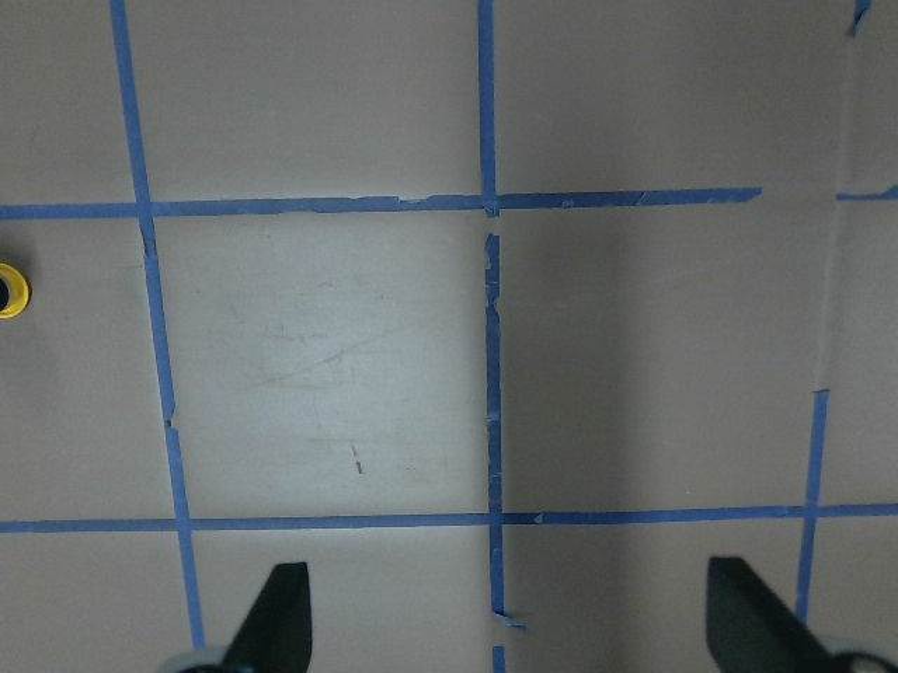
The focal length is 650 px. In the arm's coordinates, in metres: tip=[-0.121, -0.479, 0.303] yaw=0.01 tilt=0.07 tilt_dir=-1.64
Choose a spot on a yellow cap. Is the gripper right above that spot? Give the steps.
Yellow cap: pixel (20, 293)
Going straight down, the gripper lands at: (475, 339)
Offset right in the picture: about -0.322 m
Offset up in the picture: about 0.043 m
Picture right, in the arm's axes = (cos(yaw), sin(yaw)) = (cos(0.01), sin(0.01)) = (1.000, 0.010)
Picture up, in the arm's axes = (-sin(yaw), cos(yaw)) = (-0.010, 1.000)
Move = offset right * picture right + offset up * picture up = -0.322 * (1.000, 0.010) + 0.043 * (-0.010, 1.000) = (-0.322, 0.040) m
Target = tip + move = (-0.121, -0.479) + (-0.322, 0.040) = (-0.443, -0.439) m
Distance to move = sqrt((-0.322)^2 + 0.040^2) = 0.324 m
Lined up (within 0.02 m)? 0.324 >= 0.02, so no
